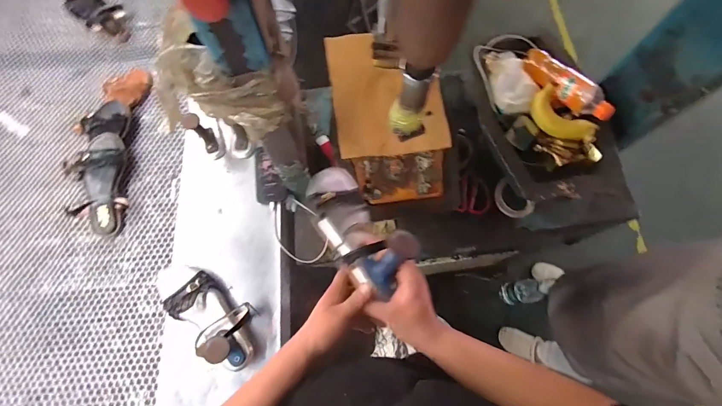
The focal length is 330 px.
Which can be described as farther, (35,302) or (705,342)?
(35,302)

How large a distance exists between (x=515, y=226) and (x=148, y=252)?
2.915 ft

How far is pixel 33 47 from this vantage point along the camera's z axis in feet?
3.311

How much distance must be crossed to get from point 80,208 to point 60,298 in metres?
0.210

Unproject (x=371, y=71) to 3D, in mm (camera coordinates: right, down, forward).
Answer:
(23, -276, 689)

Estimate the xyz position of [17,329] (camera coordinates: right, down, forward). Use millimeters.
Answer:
(-770, 283, 736)

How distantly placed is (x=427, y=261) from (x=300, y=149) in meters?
0.548

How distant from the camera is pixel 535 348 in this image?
1358 millimetres

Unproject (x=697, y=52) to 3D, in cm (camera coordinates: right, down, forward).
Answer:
(60.0, -26.9, 58.5)

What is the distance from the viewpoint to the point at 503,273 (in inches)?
54.84

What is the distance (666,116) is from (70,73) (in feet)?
5.134

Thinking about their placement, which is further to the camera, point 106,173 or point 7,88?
point 7,88

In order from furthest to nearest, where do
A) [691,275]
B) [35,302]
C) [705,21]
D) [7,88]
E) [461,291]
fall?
[461,291], [7,88], [35,302], [691,275], [705,21]

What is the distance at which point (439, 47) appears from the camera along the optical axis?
13.95 inches

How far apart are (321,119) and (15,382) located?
90.9 centimetres

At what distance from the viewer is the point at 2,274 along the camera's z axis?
78.7cm

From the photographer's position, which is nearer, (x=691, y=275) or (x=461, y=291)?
(x=691, y=275)

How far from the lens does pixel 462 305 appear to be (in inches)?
57.16

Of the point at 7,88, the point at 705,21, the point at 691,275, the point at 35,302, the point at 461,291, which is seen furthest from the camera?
the point at 461,291

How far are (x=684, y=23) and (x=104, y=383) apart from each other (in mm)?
1336

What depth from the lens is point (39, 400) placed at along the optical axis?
0.679 metres

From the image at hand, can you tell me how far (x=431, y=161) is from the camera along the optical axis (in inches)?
26.64

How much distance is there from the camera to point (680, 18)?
60.9 centimetres
